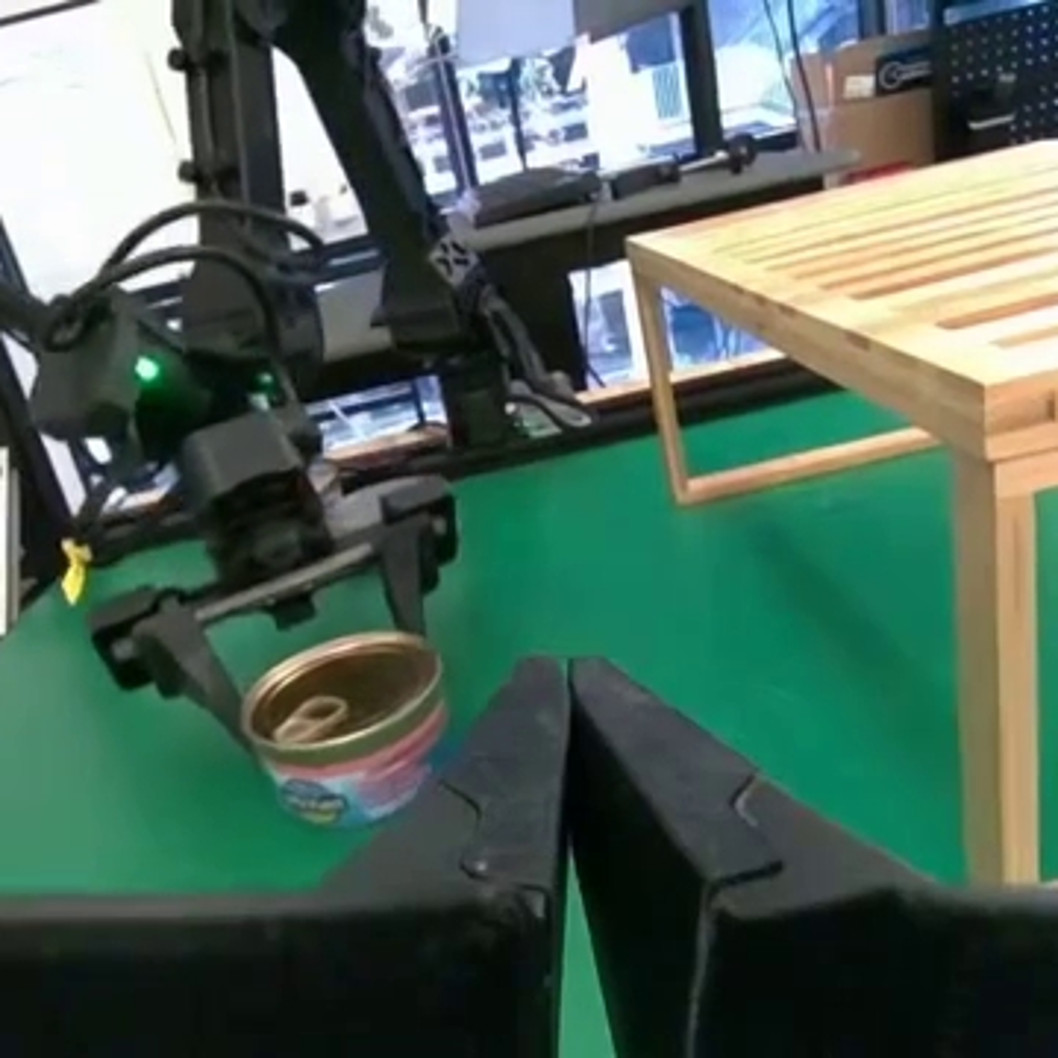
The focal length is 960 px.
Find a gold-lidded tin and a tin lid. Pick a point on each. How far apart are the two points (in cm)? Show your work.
Gold-lidded tin: at (351, 774), depth ≈ 37.3 cm
Tin lid: at (368, 674), depth ≈ 41.7 cm
Gap in the image plane ≈ 3.3 cm
Depth gap = 41.7 − 37.3 = 4.4 cm
Distance = √(gap in the image plane² + depth gap²) = √(3.3² + 4.4²) = 5.5 cm
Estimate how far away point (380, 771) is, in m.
0.376
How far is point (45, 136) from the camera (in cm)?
291.9
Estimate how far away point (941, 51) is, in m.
2.652
